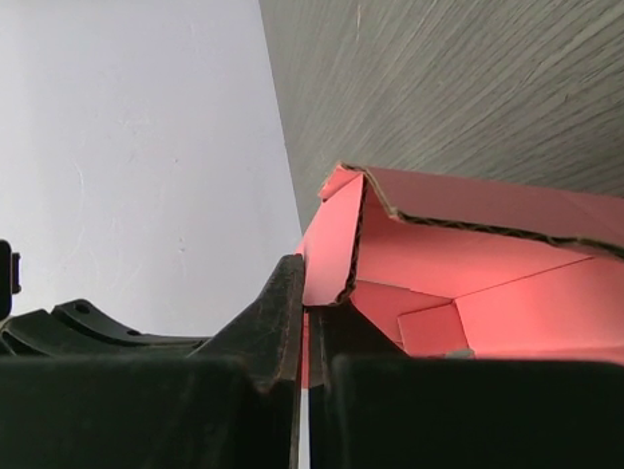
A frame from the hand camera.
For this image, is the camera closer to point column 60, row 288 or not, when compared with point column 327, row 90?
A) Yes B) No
B
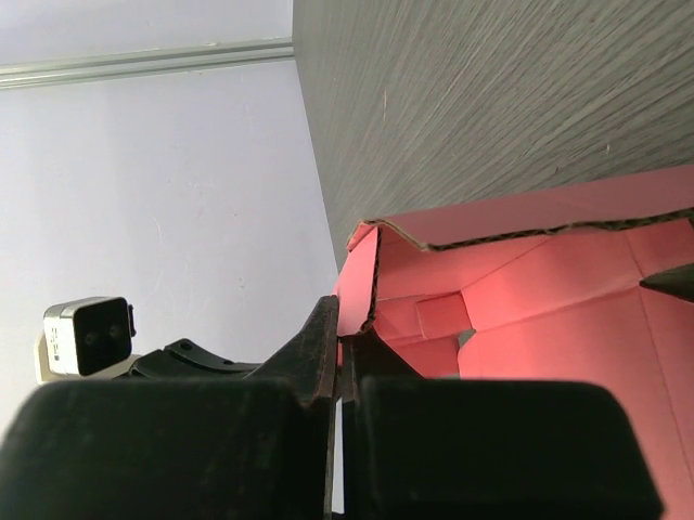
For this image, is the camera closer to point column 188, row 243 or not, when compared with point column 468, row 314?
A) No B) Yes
A
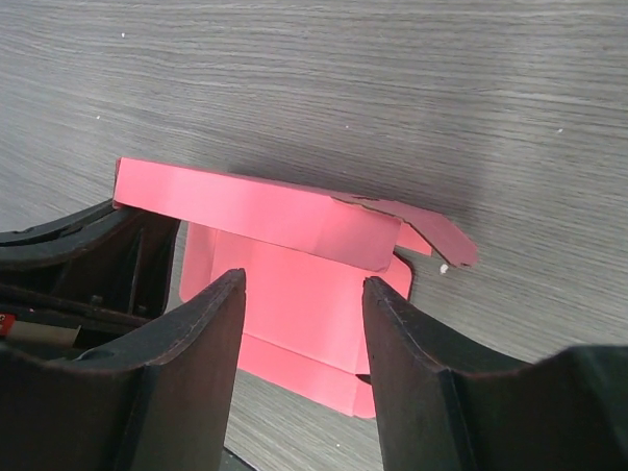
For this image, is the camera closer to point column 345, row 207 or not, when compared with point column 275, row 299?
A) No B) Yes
B
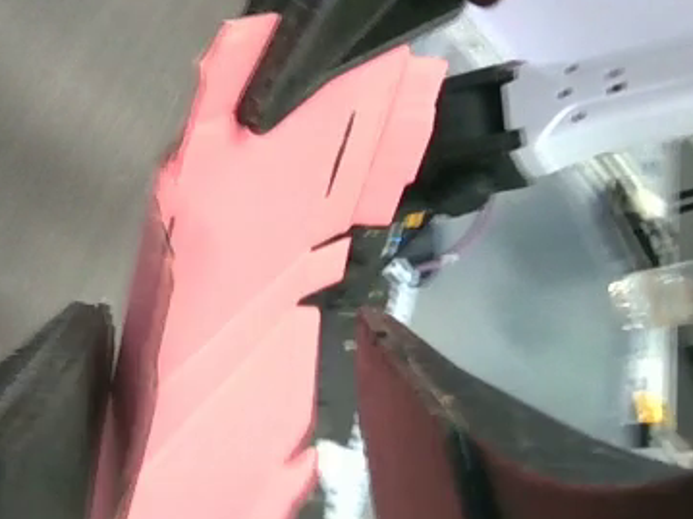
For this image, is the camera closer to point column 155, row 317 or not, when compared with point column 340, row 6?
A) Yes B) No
A
